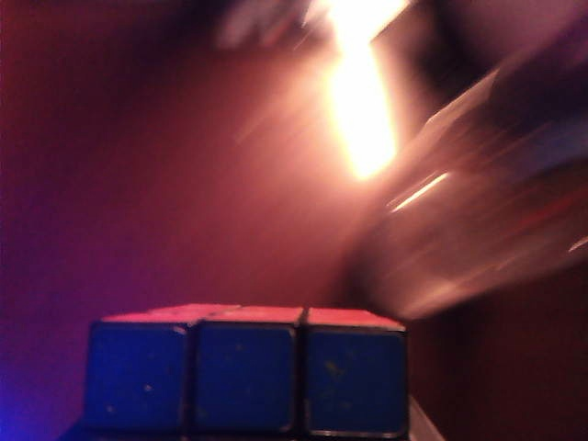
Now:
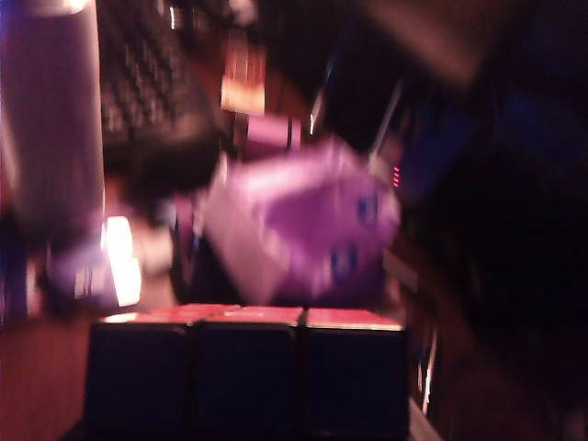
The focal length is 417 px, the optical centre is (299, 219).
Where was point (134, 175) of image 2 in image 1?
out of view
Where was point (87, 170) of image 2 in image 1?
out of view
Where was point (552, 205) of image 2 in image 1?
out of view
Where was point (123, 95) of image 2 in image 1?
out of view
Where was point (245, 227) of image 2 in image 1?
out of view
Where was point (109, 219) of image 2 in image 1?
out of view
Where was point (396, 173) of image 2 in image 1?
out of view
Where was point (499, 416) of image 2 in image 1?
out of view
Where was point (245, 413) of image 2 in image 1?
moved
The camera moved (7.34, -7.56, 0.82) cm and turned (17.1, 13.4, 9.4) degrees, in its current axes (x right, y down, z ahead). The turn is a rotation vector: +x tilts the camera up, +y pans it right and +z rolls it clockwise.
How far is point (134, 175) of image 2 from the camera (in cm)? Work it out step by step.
Same point in image 1: out of view, so can't triangulate
Depth ≈ 36.5 cm
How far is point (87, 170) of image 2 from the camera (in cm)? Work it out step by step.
Same point in image 1: out of view, so can't triangulate
Depth ≈ 30.0 cm
